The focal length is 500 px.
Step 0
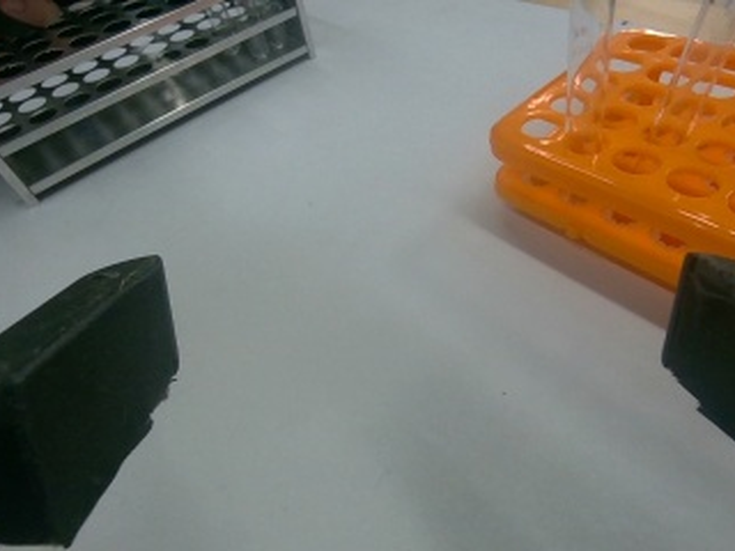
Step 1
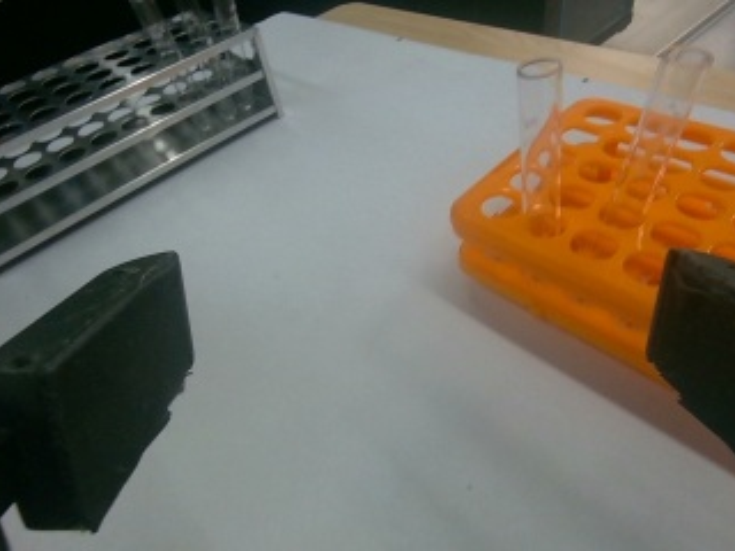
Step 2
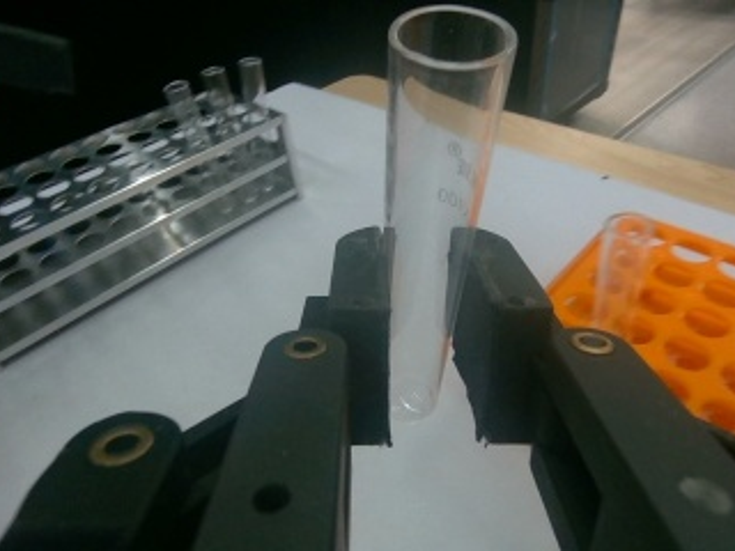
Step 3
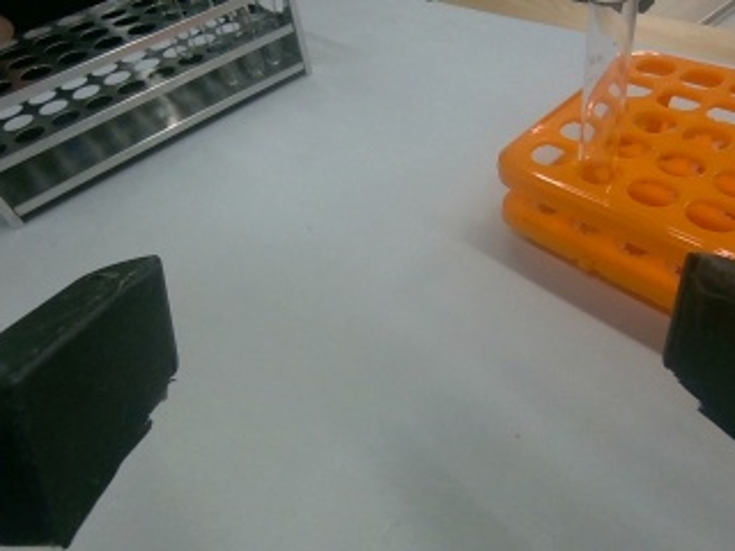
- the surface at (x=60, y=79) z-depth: 30.1 centimeters.
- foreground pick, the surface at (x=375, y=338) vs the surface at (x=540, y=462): The surface at (x=540, y=462).
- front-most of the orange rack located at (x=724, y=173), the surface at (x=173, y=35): The orange rack located at (x=724, y=173).
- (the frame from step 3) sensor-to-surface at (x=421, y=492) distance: 17.6 centimeters.
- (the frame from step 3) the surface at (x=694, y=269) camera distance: 7.5 centimeters.
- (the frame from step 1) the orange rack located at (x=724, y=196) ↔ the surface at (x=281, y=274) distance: 21.9 centimeters.
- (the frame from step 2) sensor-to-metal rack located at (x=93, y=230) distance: 33.5 centimeters.
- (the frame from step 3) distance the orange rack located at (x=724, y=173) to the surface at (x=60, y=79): 35.0 centimeters.
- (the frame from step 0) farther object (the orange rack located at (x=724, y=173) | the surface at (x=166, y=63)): The surface at (x=166, y=63).
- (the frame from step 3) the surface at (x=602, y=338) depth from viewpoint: 20.5 centimeters.
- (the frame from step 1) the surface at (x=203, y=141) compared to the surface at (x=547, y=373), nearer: The surface at (x=547, y=373).
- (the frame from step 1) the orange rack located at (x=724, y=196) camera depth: 20.3 centimeters.
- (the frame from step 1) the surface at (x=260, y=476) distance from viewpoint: 20.6 centimeters.
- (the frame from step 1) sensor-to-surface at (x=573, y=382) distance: 21.1 centimeters.
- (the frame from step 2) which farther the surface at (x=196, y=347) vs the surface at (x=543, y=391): The surface at (x=196, y=347).
